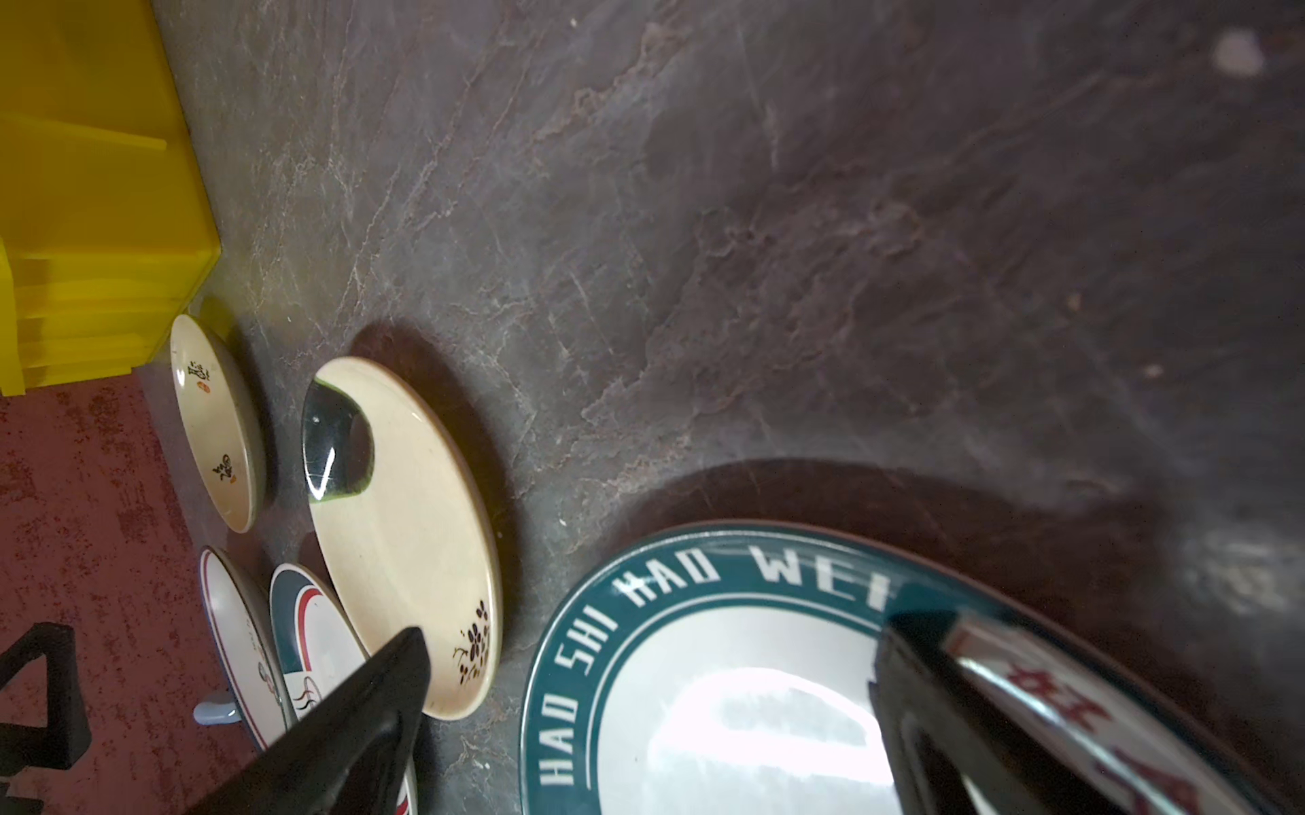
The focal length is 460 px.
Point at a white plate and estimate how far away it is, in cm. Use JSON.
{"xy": [405, 538], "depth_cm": 22.0}
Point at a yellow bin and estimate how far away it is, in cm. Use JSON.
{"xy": [111, 250], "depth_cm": 25.7}
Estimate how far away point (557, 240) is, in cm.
13.4
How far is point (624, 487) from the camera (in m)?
0.137
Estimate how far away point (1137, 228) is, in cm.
6.8
